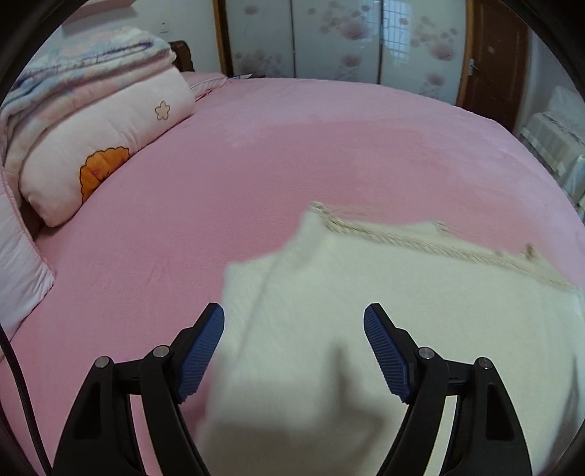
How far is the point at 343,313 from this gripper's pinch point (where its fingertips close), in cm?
6.0

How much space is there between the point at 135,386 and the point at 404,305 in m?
0.191

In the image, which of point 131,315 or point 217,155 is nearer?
point 131,315

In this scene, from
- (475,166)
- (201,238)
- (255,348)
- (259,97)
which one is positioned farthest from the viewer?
(259,97)

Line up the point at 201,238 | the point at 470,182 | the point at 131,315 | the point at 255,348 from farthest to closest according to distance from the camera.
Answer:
the point at 470,182, the point at 201,238, the point at 131,315, the point at 255,348

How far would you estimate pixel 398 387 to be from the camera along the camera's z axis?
0.066m

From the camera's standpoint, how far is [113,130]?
0.388 metres

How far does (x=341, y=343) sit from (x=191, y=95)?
86.9cm

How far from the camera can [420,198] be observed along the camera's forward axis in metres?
0.266

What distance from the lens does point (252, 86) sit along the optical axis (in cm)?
87.7

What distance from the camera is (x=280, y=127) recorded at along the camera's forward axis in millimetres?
446

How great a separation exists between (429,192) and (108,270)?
1.465 feet

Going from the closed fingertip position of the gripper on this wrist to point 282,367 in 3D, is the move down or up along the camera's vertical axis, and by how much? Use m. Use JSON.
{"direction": "down", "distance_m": 0.050}

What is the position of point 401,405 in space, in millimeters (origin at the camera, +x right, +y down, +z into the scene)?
(79, 112, 118)

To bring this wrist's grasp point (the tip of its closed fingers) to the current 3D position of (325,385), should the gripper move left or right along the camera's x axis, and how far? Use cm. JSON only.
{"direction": "right", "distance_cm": 2.4}

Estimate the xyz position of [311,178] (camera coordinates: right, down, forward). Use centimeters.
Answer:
(2.8, -9.6, 30.3)

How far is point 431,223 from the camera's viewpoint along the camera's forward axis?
9.02 inches

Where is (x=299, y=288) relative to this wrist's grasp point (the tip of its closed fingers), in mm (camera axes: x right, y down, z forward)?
(7, -1, 57)

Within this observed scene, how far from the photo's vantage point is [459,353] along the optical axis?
134mm

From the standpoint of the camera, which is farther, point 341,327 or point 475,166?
point 475,166

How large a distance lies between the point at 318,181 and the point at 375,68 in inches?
69.94

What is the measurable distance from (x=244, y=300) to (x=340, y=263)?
9.0cm

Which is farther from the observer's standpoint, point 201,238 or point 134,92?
point 134,92

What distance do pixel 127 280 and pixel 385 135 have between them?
0.522 meters

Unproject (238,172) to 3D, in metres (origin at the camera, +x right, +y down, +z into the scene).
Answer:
(-0.080, -0.117, 0.328)

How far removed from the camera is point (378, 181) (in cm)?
29.3

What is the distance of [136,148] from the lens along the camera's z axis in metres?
0.485
